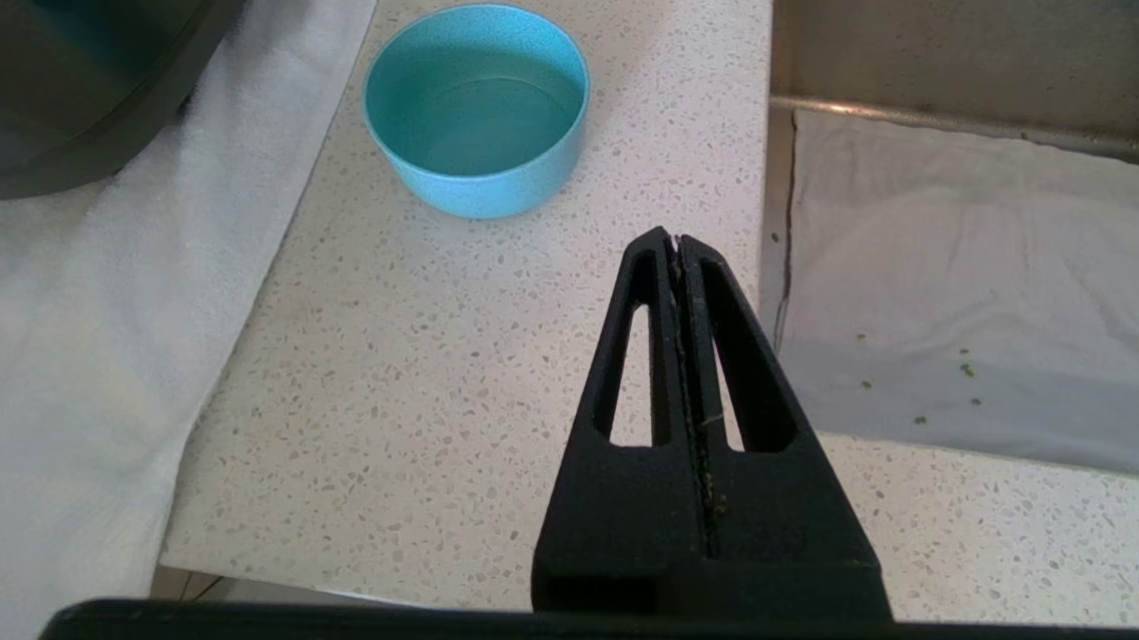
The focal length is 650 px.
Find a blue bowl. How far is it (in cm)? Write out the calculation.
Pixel: (474, 110)
Edge pixels: (363, 111), (586, 111)
Size in the image = 586 - 363 = 223 px
Actual size ≈ 11.0 cm
Depth = focal length · actual size / size in the image = 650 · 11.0 / 223 = 32.1 cm
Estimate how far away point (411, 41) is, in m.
0.320
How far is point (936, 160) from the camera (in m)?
0.593
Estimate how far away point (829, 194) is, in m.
0.577
